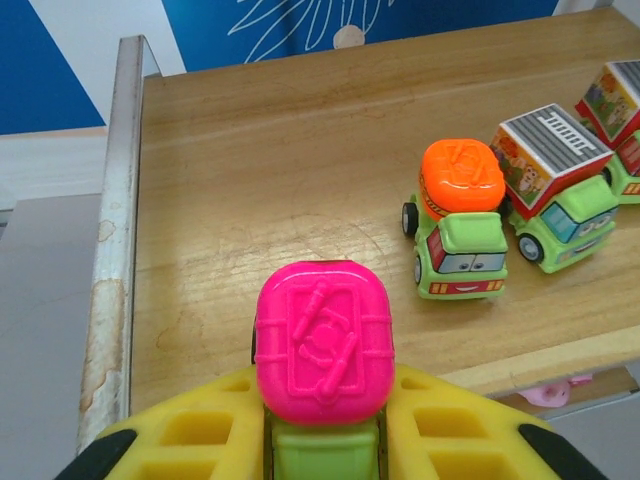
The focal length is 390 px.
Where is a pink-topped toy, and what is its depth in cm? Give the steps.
Location: (325, 354)
Edge pixels: (325, 262), (325, 423)
Size in the image = 423 − 262 = 161 px
Real size ≈ 2.8 cm
Distance from the camera = focal length × real size ÷ size in the image = 390 × 2.8 ÷ 161 = 6.8 cm
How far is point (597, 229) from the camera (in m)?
0.136
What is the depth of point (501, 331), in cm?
13.5
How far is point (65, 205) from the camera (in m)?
0.598
